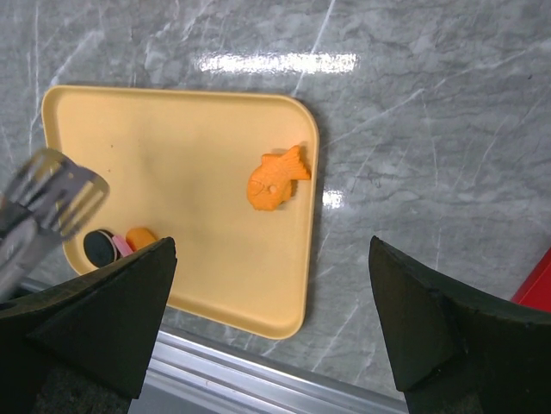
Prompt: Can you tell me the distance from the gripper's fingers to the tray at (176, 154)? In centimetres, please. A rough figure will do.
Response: roughly 21 centimetres

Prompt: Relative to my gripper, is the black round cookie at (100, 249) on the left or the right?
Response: left

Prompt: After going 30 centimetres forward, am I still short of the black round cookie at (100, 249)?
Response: nope

